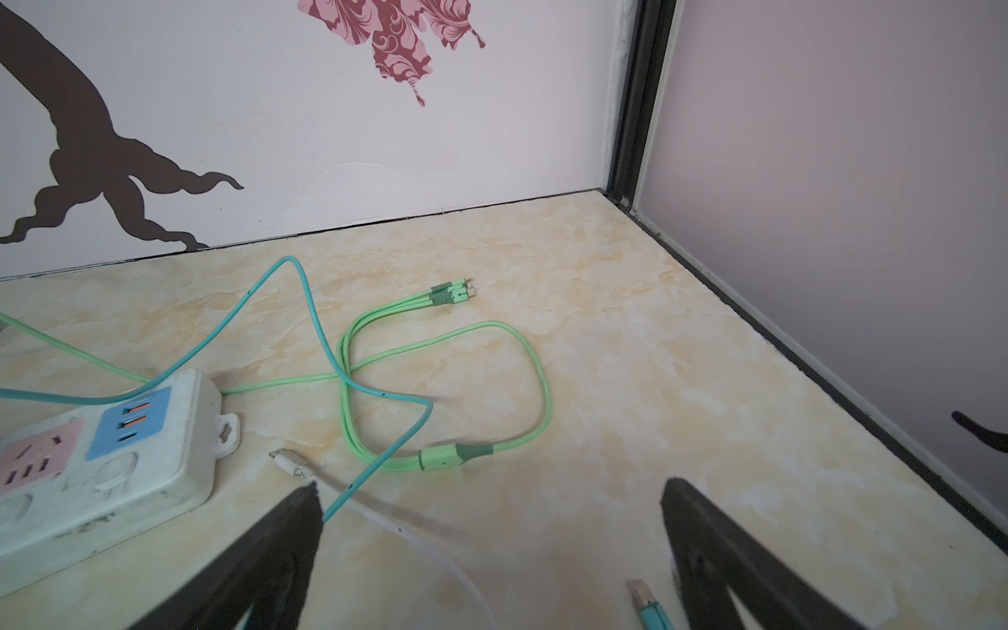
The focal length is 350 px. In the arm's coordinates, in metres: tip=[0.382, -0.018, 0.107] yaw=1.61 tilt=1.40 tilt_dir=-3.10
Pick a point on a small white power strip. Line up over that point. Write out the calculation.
Small white power strip: pixel (103, 471)
Going straight down, the gripper lands at: (500, 617)
Gap right in the picture ≈ -0.195 m
Gap up in the picture ≈ 0.051 m
Picture right, in the arm's axes = (cos(yaw), sin(yaw)) = (cos(1.61), sin(1.61)) = (-0.039, 0.999)
Picture up, in the arm's axes = (-sin(yaw), cos(yaw)) = (-0.999, -0.039)
Move = gap right × picture right + gap up × picture up = -0.195 × (-0.039, 0.999) + 0.051 × (-0.999, -0.039) = (-0.043, -0.197) m
Target = tip + move = (0.382, -0.018) + (-0.043, -0.197) = (0.339, -0.215) m
Distance to move = √((-0.043)² + (-0.197)²) = 0.202 m
Lined up before moving (within 0.02 m)? 0.202 ≥ 0.02, so no
